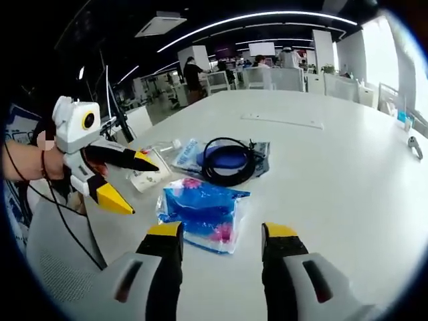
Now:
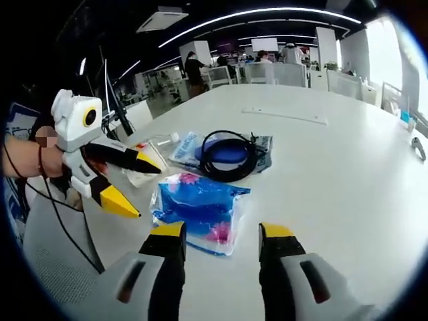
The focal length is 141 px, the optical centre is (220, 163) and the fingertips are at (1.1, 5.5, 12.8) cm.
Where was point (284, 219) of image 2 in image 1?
[285, 220]
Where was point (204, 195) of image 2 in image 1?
[206, 199]
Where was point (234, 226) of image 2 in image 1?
[235, 227]
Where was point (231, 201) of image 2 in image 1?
[233, 203]
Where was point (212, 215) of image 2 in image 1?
[215, 216]
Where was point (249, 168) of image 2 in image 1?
[248, 172]
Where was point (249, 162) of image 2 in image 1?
[248, 167]
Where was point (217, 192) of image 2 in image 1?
[219, 195]
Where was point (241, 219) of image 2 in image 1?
[242, 220]
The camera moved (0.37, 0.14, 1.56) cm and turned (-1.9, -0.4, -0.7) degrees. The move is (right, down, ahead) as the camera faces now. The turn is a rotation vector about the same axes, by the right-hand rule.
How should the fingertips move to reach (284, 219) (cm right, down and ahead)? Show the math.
In image 1: (285, 220)
Lens distortion: too large to triangulate
Estimated depth ~ 16.6 cm
Right of the camera ~ 8.7 cm
Down from the camera ~ 7.6 cm
From the fingertips = (right, down, depth) - fingertips = (8.7, 7.6, 16.6) - (1.1, 5.5, 12.8) = (7.6, 2.1, 3.8) cm
Would closing now pinch that exact spot? no
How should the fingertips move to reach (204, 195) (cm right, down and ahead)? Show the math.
In image 1: (206, 199)
Lens distortion: small
Corrected for the turn = (206, 199) rotated by (1.9, 0.4, 0.7) degrees = (207, 194)
Parallax in x = 207 - 204 = 3 px, too small to triangulate
Estimated depth ~ 21.5 cm
Right of the camera ~ -2.5 cm
Down from the camera ~ 5.1 cm
From the fingertips = (right, down, depth) - fingertips = (-2.5, 5.1, 21.5) - (1.1, 5.5, 12.8) = (-3.6, -0.4, 8.7) cm
Would closing now pinch that exact spot? no
